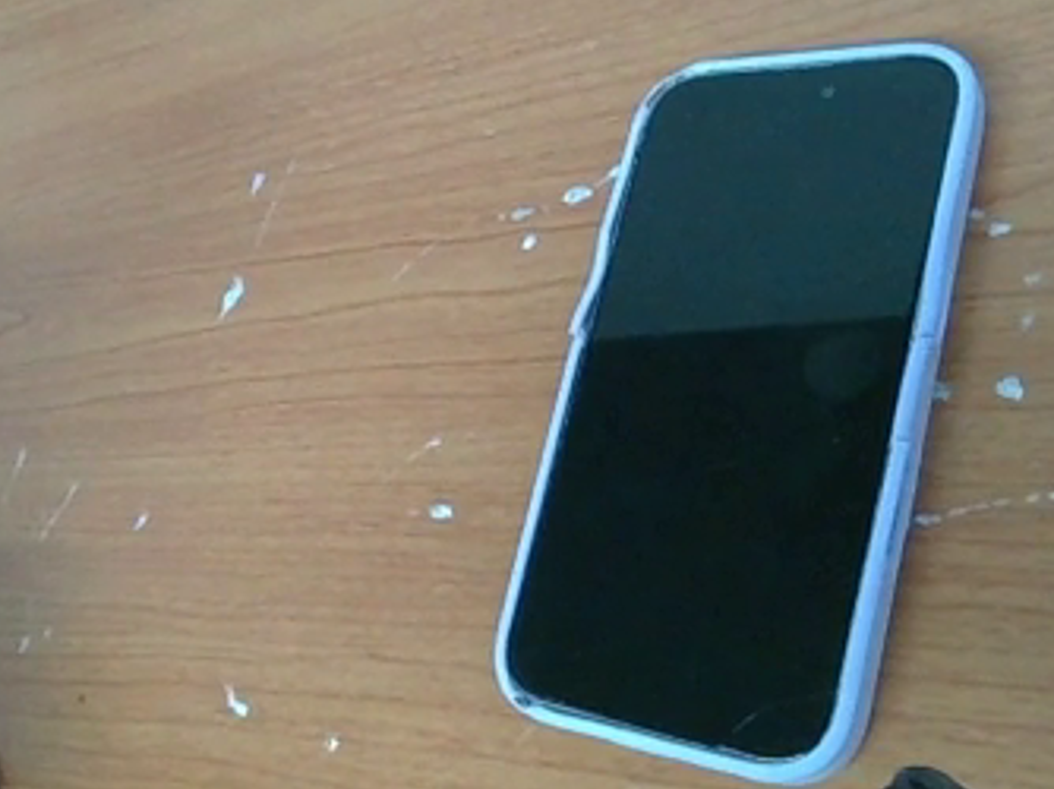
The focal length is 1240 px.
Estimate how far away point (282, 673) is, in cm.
30.5
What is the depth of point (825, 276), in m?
0.246
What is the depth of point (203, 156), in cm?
40.1
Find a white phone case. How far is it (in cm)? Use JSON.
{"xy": [837, 746], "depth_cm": 21.3}
